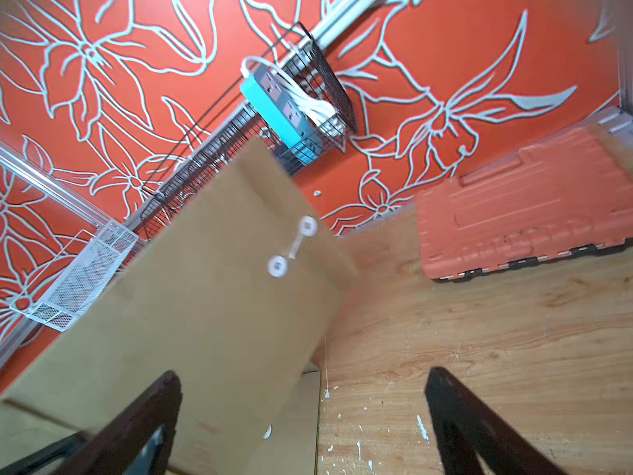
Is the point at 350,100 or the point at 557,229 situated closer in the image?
the point at 557,229

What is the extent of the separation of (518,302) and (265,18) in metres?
0.514

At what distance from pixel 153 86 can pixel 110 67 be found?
81 millimetres

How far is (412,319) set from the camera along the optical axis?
366 millimetres

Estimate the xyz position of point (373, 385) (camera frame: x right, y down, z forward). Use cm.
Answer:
(8.0, 19.7, 38.9)

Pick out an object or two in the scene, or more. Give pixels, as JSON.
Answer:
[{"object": "string", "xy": [294, 245]}]

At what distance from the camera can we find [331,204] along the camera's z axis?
2.067ft

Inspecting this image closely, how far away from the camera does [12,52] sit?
474 mm

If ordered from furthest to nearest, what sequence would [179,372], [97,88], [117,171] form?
[117,171] > [97,88] > [179,372]

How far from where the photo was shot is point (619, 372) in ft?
0.753

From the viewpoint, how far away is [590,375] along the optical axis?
0.241 m

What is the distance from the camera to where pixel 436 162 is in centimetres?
52.5

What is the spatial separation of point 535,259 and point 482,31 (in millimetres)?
319

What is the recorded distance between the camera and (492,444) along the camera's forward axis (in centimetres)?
6.9

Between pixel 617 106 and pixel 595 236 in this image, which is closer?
pixel 595 236

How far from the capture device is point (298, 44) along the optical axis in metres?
0.440

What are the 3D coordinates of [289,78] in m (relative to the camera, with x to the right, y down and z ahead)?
(-0.047, -0.248, 0.438)

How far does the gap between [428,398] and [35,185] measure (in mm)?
991
